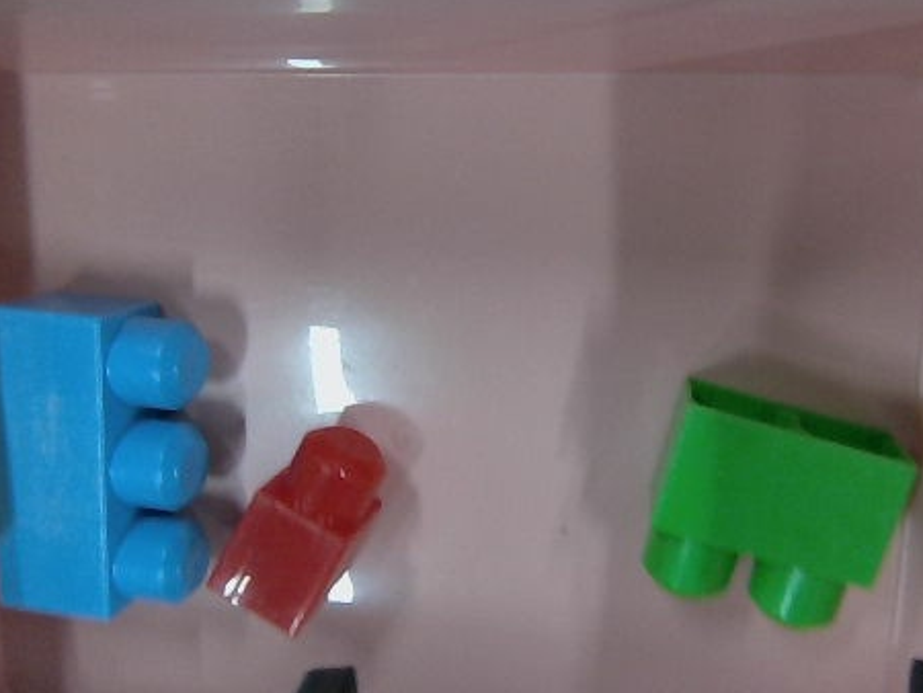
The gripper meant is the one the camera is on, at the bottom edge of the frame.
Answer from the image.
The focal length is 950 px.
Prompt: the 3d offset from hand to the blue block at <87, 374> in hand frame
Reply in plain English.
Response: Move the gripper 0.146 m to the left, 0.038 m up and 0.115 m forward.

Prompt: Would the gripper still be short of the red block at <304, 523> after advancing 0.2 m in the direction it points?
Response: No

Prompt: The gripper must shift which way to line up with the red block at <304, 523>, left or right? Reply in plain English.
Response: Left, judging by the image.

